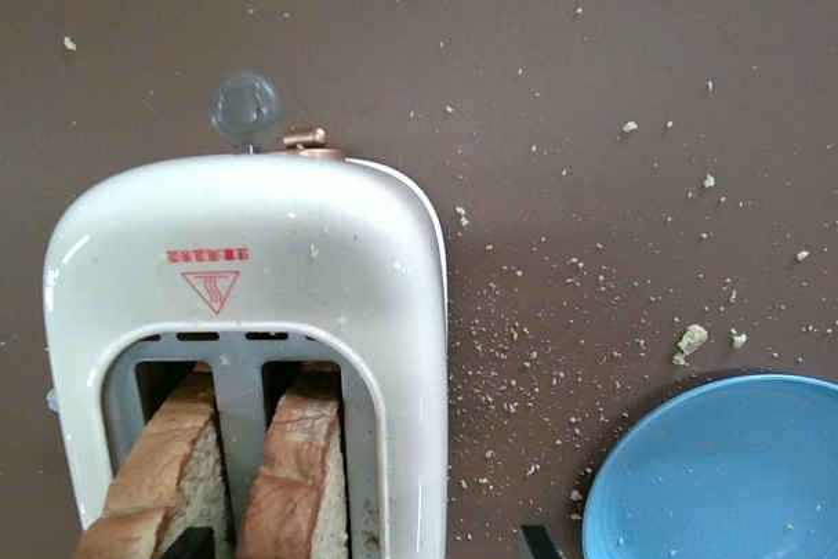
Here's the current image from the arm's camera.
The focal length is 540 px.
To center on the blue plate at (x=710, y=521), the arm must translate right.
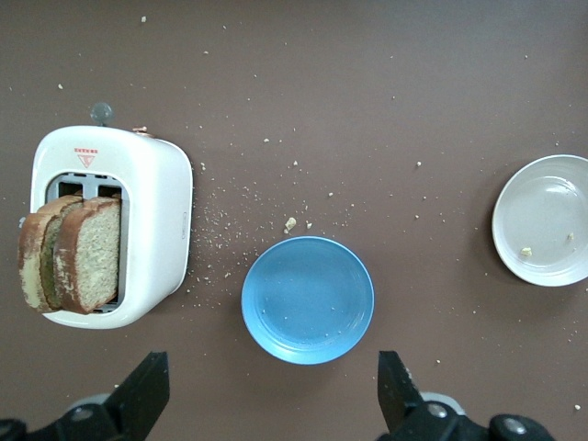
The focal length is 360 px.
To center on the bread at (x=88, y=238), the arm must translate left.
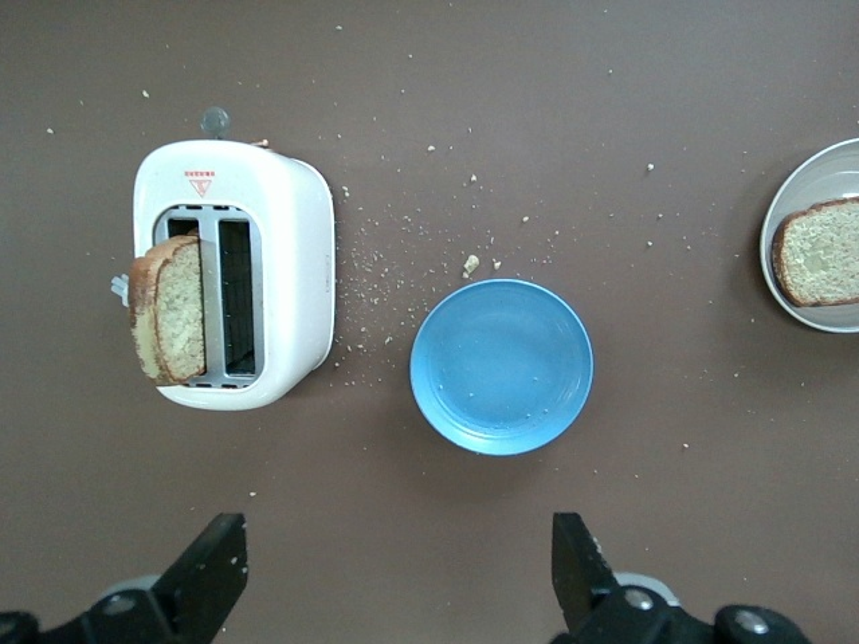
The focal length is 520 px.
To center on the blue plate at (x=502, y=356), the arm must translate right.
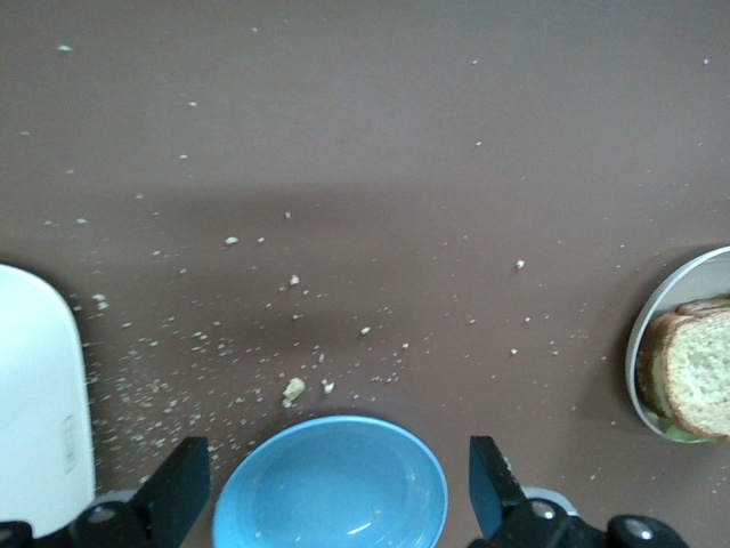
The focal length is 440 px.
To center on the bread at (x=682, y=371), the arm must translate right.
